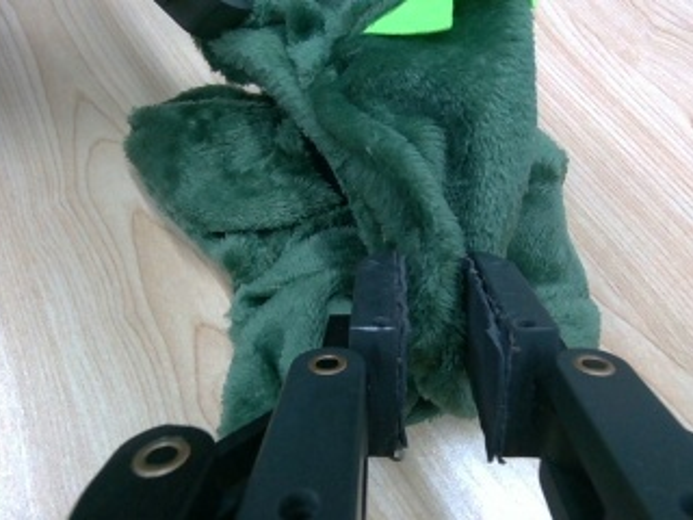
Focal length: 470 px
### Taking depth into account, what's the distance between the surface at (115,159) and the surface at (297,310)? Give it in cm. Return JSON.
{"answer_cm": 13.2}

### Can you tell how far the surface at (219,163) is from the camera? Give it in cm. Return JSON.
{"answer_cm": 16.7}

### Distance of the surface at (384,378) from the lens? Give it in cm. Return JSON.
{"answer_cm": 7.3}

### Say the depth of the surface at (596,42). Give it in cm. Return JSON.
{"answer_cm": 22.6}

